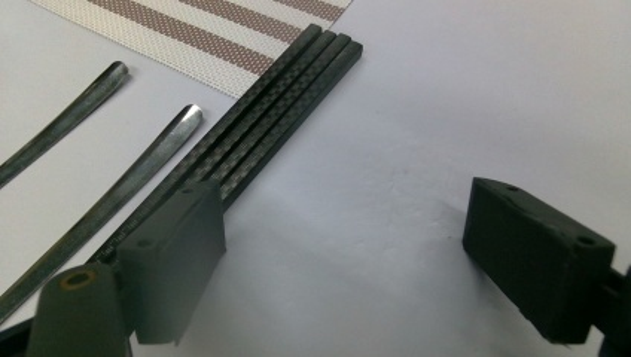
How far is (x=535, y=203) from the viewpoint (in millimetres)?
72

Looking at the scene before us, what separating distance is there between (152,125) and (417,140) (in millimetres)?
101

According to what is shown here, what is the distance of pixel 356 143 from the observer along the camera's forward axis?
11.9 centimetres

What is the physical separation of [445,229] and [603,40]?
0.121 m

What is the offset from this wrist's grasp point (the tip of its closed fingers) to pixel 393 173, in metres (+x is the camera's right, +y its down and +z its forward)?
(0.019, -0.008, 0.001)

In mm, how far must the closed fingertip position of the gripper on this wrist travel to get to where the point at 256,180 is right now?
30

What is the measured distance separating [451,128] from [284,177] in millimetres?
65

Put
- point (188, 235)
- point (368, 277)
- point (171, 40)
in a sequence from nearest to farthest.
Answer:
point (188, 235) < point (368, 277) < point (171, 40)

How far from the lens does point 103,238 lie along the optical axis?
105 mm

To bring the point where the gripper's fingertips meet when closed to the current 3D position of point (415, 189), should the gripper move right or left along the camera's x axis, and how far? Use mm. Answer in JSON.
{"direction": "right", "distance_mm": 26}

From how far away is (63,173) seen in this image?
4.59 inches

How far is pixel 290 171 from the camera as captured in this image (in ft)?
0.375

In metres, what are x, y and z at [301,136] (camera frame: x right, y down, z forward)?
(-0.005, -0.015, 0.121)

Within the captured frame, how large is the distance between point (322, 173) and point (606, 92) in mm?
119

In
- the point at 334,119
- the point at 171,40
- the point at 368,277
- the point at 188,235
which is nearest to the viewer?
the point at 188,235

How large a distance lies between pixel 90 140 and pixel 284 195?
0.080m

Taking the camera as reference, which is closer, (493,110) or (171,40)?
(493,110)

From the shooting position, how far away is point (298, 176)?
113 mm

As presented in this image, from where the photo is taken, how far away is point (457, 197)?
0.356ft

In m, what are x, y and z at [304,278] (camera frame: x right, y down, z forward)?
(-0.003, 0.031, 0.097)

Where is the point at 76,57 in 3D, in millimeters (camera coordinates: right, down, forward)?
(-108, -54, 145)

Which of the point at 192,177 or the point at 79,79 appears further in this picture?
the point at 79,79

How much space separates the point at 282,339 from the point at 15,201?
10.4 cm

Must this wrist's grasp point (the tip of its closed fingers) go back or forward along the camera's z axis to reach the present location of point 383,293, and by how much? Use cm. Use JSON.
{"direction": "back", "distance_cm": 1.8}

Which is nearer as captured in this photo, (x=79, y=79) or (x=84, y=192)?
(x=84, y=192)

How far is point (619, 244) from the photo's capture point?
0.328ft

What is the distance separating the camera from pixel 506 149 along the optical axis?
11.7 cm
